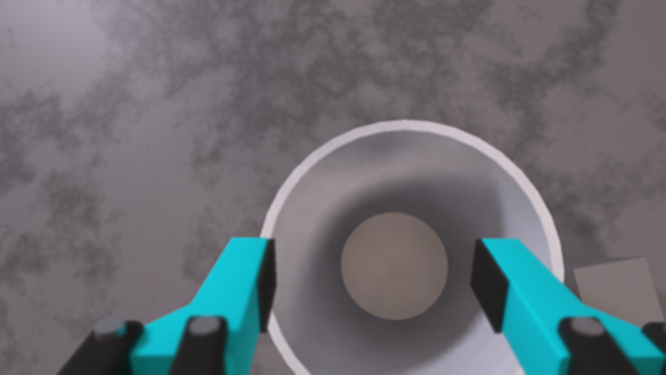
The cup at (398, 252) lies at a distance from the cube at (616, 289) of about 10cm.
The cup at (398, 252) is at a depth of 23cm.
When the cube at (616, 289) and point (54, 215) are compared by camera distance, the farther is point (54, 215).
